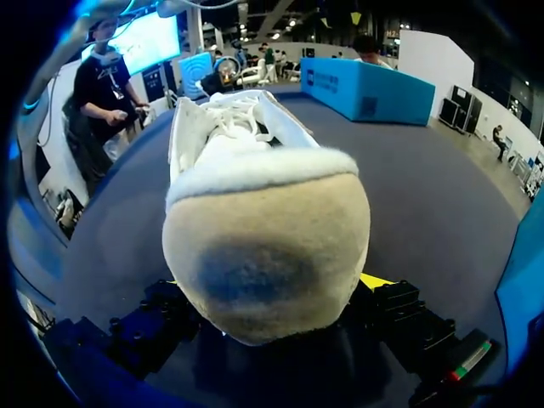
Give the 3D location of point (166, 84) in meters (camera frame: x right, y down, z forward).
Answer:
(-2.539, -2.684, 2.520)

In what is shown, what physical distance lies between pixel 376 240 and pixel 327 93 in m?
0.42

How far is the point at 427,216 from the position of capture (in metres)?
0.16

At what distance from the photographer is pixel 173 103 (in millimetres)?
2907

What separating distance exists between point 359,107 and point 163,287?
0.42m

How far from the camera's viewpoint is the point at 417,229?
0.15m

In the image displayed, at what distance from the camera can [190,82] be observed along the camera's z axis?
2.18 m

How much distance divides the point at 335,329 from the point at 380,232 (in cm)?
10.0

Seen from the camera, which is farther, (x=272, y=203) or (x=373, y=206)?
(x=373, y=206)

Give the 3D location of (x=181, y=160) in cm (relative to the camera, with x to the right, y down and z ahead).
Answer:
(-6.0, -2.9, 9.0)

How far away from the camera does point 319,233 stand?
4.5 centimetres

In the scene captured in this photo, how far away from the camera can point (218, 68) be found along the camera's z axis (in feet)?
7.02

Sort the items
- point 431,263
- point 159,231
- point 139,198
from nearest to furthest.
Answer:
point 431,263 < point 159,231 < point 139,198

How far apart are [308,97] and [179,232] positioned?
59.7 cm

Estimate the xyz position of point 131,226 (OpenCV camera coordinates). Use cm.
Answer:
(-20.1, 2.3, 17.1)

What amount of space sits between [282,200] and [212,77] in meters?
2.82

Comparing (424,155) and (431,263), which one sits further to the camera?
(424,155)

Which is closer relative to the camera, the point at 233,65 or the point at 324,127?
the point at 324,127

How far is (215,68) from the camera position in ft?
6.83

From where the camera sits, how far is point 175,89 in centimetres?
300.0

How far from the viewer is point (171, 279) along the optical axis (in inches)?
5.10

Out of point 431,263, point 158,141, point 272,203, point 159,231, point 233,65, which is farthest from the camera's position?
point 233,65

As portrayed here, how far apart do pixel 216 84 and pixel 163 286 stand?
2.77m
